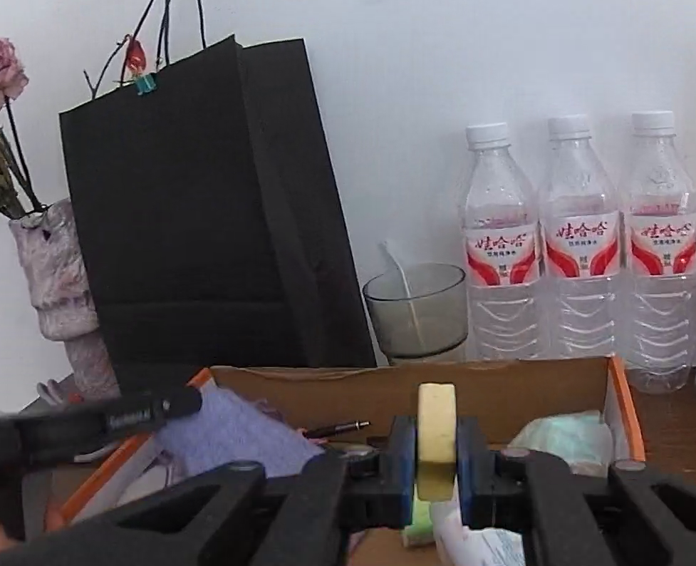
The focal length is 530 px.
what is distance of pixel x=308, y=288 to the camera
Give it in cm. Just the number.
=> 42
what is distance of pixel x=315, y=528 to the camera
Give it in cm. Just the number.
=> 7
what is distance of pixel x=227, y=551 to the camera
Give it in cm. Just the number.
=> 7
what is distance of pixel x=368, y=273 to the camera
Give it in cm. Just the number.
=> 50
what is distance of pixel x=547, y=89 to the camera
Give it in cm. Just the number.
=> 38
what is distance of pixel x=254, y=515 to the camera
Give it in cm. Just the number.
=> 8
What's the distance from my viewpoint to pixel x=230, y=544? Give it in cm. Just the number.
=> 7
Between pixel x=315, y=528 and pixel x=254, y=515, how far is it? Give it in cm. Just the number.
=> 2
